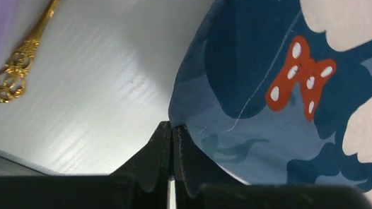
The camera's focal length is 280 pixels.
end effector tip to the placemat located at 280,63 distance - 9.7cm
